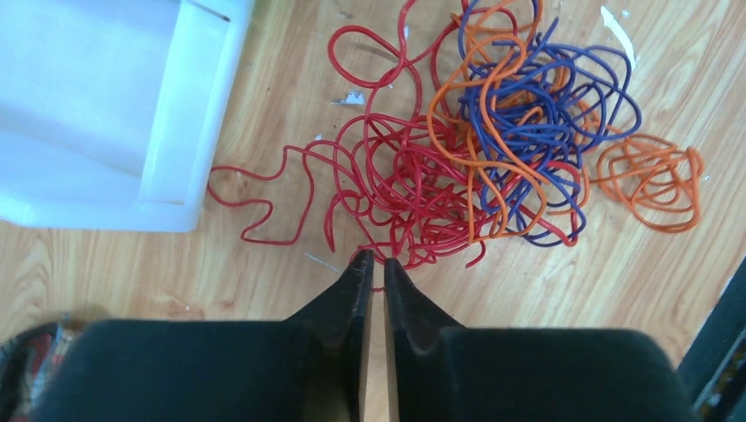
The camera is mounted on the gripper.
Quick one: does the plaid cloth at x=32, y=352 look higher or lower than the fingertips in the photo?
lower
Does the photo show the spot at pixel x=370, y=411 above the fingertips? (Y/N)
N
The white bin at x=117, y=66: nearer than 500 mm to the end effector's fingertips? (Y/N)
Y
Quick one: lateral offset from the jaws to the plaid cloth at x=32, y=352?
left 210 mm
